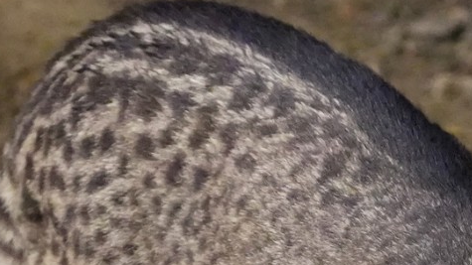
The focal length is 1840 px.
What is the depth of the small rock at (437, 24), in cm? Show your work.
Endpoints: (406, 35), (470, 15)
Real size ≈ 35.1 cm
Apparent size = √((470 - 406)² + (35 - 15)²) = 67 px
Distance = focal length · real size / apparent size = 1840 · 35.1 / 67 = 963.9 cm
